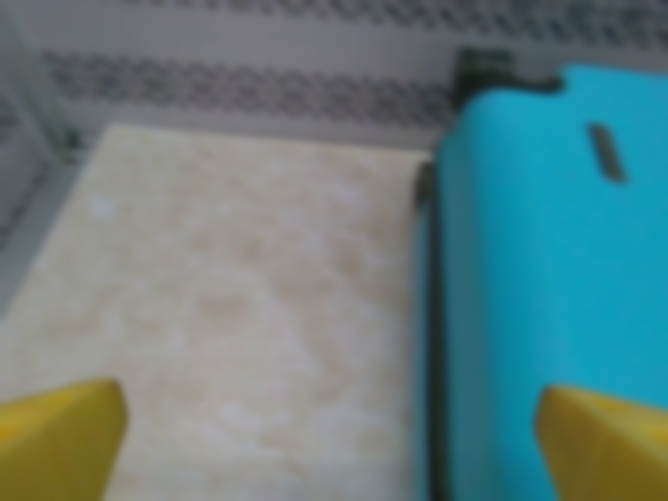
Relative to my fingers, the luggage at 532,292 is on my right.
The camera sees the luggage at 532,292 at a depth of two hundred twenty-four millimetres.
